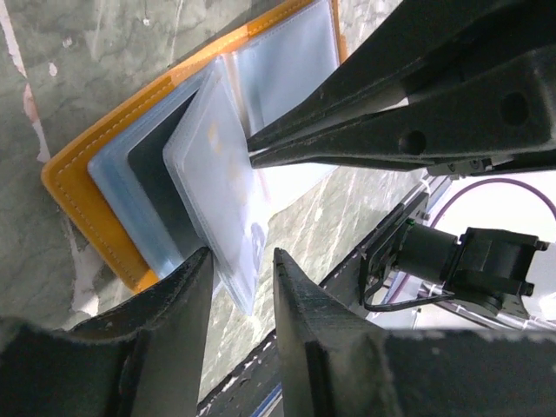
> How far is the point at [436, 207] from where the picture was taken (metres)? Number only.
0.633
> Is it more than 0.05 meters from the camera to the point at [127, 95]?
yes
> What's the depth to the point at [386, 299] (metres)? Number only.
0.537
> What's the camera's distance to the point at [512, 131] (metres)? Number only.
0.091
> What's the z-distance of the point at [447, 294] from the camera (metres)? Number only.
0.414
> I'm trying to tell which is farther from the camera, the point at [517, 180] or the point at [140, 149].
point at [517, 180]
